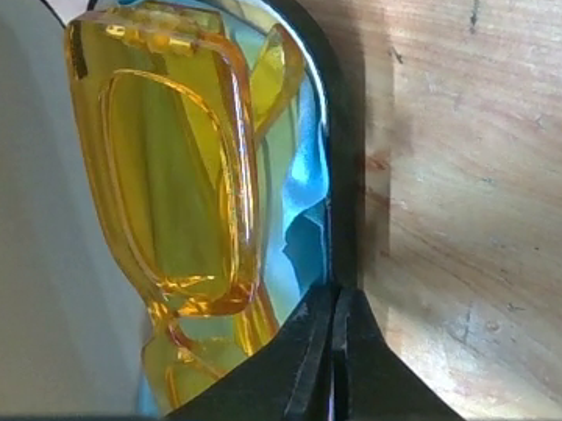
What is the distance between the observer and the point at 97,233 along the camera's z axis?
15.3 cm

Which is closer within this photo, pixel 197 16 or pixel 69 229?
pixel 197 16

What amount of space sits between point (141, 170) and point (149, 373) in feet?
0.179

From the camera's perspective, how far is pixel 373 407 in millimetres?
80

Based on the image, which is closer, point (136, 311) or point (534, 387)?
point (534, 387)

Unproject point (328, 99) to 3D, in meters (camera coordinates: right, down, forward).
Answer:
(0.009, -0.020, 0.123)

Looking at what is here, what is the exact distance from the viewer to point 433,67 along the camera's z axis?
0.114m

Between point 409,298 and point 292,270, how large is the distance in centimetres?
2.8

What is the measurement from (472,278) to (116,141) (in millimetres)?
74

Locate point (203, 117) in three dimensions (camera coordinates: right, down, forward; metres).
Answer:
(-0.014, -0.017, 0.127)

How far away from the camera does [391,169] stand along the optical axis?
13.2cm

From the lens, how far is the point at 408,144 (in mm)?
126

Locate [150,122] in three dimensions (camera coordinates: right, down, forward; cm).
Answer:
(-2.4, -1.7, 13.1)

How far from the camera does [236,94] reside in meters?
0.123

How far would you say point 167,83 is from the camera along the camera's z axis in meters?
0.126

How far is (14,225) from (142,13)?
4.8cm

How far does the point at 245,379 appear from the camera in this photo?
0.092 meters

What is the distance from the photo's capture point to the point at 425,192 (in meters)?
0.128

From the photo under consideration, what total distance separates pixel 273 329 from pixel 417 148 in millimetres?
51

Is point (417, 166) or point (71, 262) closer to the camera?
point (417, 166)

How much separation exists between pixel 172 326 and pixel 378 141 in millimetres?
61
